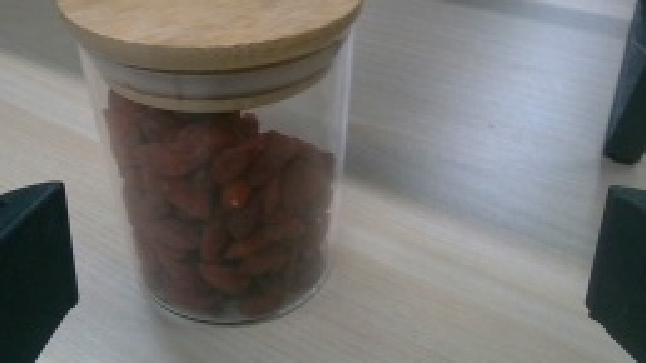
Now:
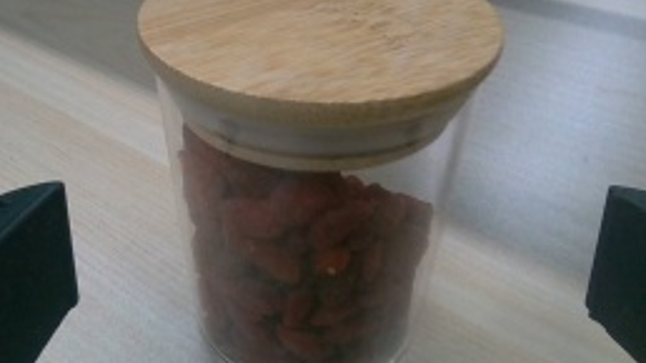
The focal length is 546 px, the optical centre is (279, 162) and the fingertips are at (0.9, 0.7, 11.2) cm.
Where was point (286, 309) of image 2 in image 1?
[203, 244]
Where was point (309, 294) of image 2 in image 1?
[221, 229]
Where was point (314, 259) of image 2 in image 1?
[220, 194]
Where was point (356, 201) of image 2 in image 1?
[250, 139]
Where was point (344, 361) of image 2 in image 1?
[261, 294]
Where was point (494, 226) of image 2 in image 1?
[408, 185]
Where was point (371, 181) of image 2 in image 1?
[269, 128]
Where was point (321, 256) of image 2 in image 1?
[225, 190]
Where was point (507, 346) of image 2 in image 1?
[410, 280]
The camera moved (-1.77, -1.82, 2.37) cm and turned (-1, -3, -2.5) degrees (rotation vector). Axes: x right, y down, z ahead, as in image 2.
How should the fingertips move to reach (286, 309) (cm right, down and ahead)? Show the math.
Match in image 1: (203, 244)
Lens distortion: small
Without the rotation = (203, 244) rotated by (1, 3, 2.5) degrees = (229, 231)
Shift in y = 231 − 309 = -78 px
Pixels from centre = 231 − 162 = 69 px
Depth = (focal length × move down − pixels from centre × move ahead) / shift = (546 × (-1.82) − 69 × 2.37) / (-78) = (-993.72 − 163.53) / (-78) = -1157.25 / (-78) = 14.8 cm
Right of the camera = (x − centre x) × depth / focal length = (286 − 279) × 14.8 / 546 = 0.2 cm
Down from the camera = (y − centre y) × depth / focal length = (309 − 162) × 14.8 / 546 = 4.0 cm
From the fingertips = (right, down, depth) − fingertips = (0.2, 4.0, 14.8) − (0.9, 0.7, 11.2) = (-0.7, 3.3, 3.6) cm
Between the fingers? no
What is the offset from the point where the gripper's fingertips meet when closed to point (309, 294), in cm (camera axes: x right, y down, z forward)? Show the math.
Match in image 1: (221, 229)
Lens distortion: small
Without the rotation = (221, 229) rotated by (1, 3, 2.5) degrees = (247, 217)
Shift in y = 217 − 294 = -77 px
Pixels from centre = 217 − 162 = 55 px
Depth = (focal length × move down − pixels from centre × move ahead) / shift = (546 × (-1.82) − 55 × 2.37) / (-77) = (-993.72 − 130.35) / (-77) = -1124.07 / (-77) = 14.6 cm
Right of the camera = (x − centre x) × depth / focal length = (309 − 279) × 14.6 / 546 = 0.8 cm
Down from the camera = (y − centre y) × depth / focal length = (294 − 162) × 14.6 / 546 = 3.5 cm
From the fingertips = (right, down, depth) − fingertips = (0.8, 3.5, 14.6) − (0.9, 0.7, 11.2) = (-0.1, 2.8, 3.4) cm
Between the fingers? no
